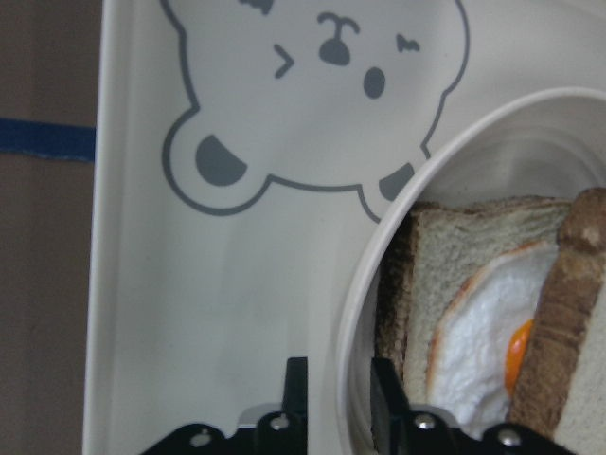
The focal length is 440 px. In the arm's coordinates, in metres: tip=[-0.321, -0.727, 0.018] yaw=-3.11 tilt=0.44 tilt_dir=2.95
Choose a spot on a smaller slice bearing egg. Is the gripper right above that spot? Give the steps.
Smaller slice bearing egg: pixel (493, 305)
Spot straight below the gripper: (339, 386)
Gap right in the image ≈ 0.059 m
Gap up in the image ≈ 0.025 m
Image right, in the arm's axes = (cos(yaw), sin(yaw)) = (cos(-3.11), sin(-3.11)) = (-1.000, -0.032)
Image up, in the arm's axes = (-sin(yaw), cos(yaw)) = (0.032, -1.000)
Move = gap right * image right + gap up * image up = 0.059 * (-1.000, -0.032) + 0.025 * (0.032, -1.000) = (-0.058, -0.027) m
New position = tip + move = (-0.321, -0.727) + (-0.058, -0.027) = (-0.379, -0.754) m
Distance to move = sqrt((-0.058)^2 + (-0.027)^2) = 0.064 m
Lined up (within 0.02 m)? 0.064 >= 0.02, so no
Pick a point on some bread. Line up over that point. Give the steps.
Bread: pixel (559, 400)
Spot straight below the gripper: (339, 386)
Gap right in the image ≈ 0.062 m
Gap up in the image ≈ 0.001 m
Image right, in the arm's axes = (cos(yaw), sin(yaw)) = (cos(-3.11), sin(-3.11)) = (-1.000, -0.032)
Image up, in the arm's axes = (-sin(yaw), cos(yaw)) = (0.032, -1.000)
Move = gap right * image right + gap up * image up = 0.062 * (-1.000, -0.032) + 0.001 * (0.032, -1.000) = (-0.062, -0.003) m
New position = tip + move = (-0.321, -0.727) + (-0.062, -0.003) = (-0.383, -0.730) m
Distance to move = sqrt((-0.062)^2 + (-0.003)^2) = 0.062 m
Lined up before the move (within 0.02 m)? 0.062 >= 0.02, so no
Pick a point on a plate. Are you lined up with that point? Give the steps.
Plate: pixel (266, 125)
Spot straight below the gripper: (339, 386)
Gap right in the image ≈ -0.018 m
Gap up in the image ≈ 0.094 m
Image right, in the arm's axes = (cos(yaw), sin(yaw)) = (cos(-3.11), sin(-3.11)) = (-1.000, -0.032)
Image up, in the arm's axes = (-sin(yaw), cos(yaw)) = (0.032, -1.000)
Move = gap right * image right + gap up * image up = -0.018 * (-1.000, -0.032) + 0.094 * (0.032, -1.000) = (0.021, -0.093) m
New position = tip + move = (-0.321, -0.727) + (0.021, -0.093) = (-0.300, -0.820) m
Distance to move = sqrt(0.021^2 + (-0.093)^2) = 0.095 m
Lined up (within 0.02 m)? 0.095 >= 0.02, so no
